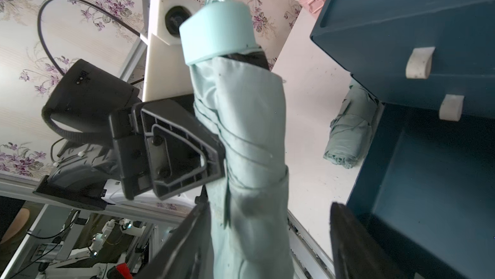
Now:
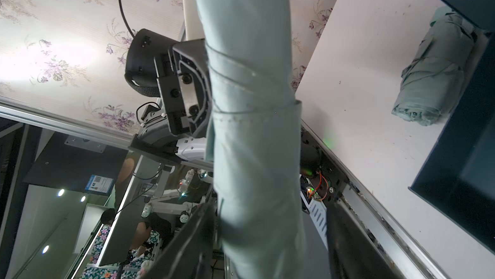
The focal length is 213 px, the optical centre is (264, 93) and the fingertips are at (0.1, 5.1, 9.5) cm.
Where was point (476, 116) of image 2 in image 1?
[380, 163]
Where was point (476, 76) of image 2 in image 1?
[379, 131]
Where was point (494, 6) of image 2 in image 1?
[385, 88]
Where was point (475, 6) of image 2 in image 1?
[374, 86]
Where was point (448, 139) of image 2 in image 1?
[362, 182]
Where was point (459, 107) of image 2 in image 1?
[369, 155]
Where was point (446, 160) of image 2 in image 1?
[362, 199]
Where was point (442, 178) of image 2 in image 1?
[360, 215]
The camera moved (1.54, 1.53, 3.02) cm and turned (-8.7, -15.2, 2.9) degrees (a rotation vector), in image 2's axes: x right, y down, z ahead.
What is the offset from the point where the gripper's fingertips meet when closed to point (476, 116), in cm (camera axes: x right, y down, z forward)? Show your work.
In image 1: (380, 163)
Lens distortion: small, but non-square pixels can throw off triangulation
Depth ≈ 22.7 cm
Right of the camera ≈ 22.6 cm
Down from the camera ≈ 2.3 cm
Offset = (right, down, depth) - fingertips = (22.6, 2.3, 22.7) - (0.1, 5.1, 9.5) = (22.5, -2.8, 13.2) cm
If I closed now, would that point be between the fingertips? no
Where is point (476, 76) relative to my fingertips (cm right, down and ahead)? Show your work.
In image 1: (379, 131)
Lens distortion: small, but non-square pixels can throw off triangulation
Depth ≈ 21.3 cm
Right of the camera = (x - centre x) × depth / focal length = (476 - 264) × 21.3 / 213 = 21.2 cm
Down from the camera = (y - centre y) × depth / focal length = (76 - 93) × 21.3 / 213 = -1.7 cm
Offset = (right, down, depth) - fingertips = (21.2, -1.7, 21.3) - (0.1, 5.1, 9.5) = (21.1, -6.8, 11.8) cm
If I closed now, would that point be between the fingertips? no
